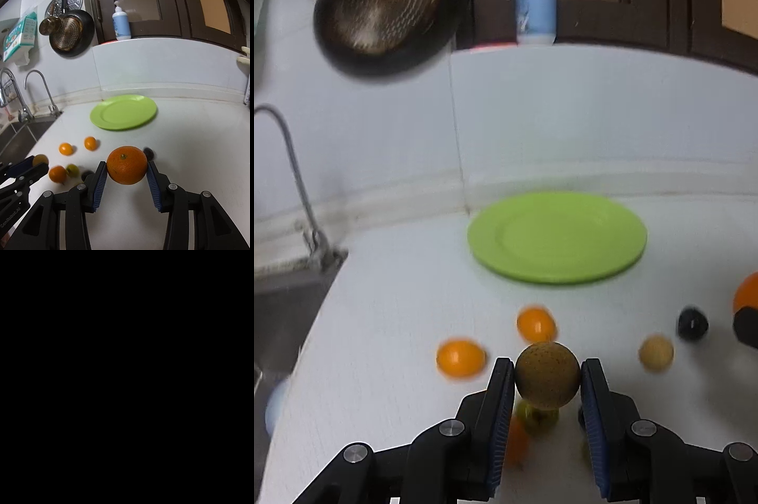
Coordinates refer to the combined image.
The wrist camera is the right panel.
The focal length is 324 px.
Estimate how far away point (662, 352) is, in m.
0.232
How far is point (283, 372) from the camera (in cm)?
45.0
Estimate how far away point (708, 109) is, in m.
0.453
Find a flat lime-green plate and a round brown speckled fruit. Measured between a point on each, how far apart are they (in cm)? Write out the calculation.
Flat lime-green plate: pixel (556, 236), depth ≈ 40.3 cm
Round brown speckled fruit: pixel (549, 373), depth ≈ 10.9 cm
Difference in the image plane ≈ 9.2 cm
Depth difference = 40.3 - 10.9 = 29.4 cm
Straight-line distance = √(difference in the image plane² + depth difference²) = √(9.2² + 29.4²) = 30.8 cm
